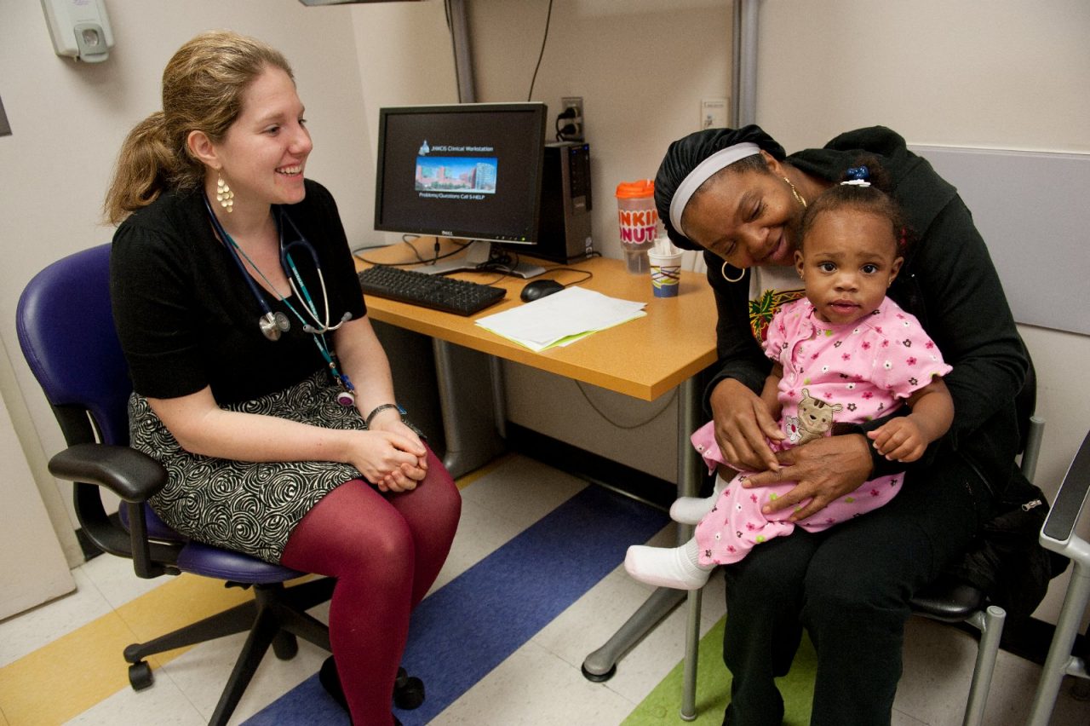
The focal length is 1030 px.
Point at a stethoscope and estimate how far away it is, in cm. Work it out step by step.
Location: (301, 291)
Endpoints: (205, 195), (353, 402)
Span in pixels = √((353 - 205)² + (402 - 195)²) = 254 px
True span ≈ 47.9 cm
Distance from the camera = focal length · true span / span in pixels = 1030 · 47.9 / 254 = 194.2 cm
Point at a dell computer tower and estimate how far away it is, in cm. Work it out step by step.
Location: (565, 203)
Endpoints: (561, 262), (569, 141)
Span in pixels = √((569 - 561)² + (262 - 141)²) = 121 px
True span ≈ 28.3 cm
Distance from the camera = focal length · true span / span in pixels = 1030 · 28.3 / 121 = 240.9 cm
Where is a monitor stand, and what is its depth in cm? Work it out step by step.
Location: (478, 260)
Endpoints: (413, 267), (544, 268)
Span in pixels = √((544 - 413)² + (268 - 267)²) = 131 px
True span ≈ 31.9 cm
Distance from the camera = focal length · true span / span in pixels = 1030 · 31.9 / 131 = 250.8 cm
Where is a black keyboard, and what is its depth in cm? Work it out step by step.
Location: (429, 290)
Endpoints: (360, 278), (501, 299)
Span in pixels = √((501 - 360)² + (299 - 278)²) = 143 px
True span ≈ 31.5 cm
Distance from the camera = focal length · true span / span in pixels = 1030 · 31.5 / 143 = 226.9 cm
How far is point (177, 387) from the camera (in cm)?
177.8
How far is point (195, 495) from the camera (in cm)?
182.5
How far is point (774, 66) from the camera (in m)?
2.103
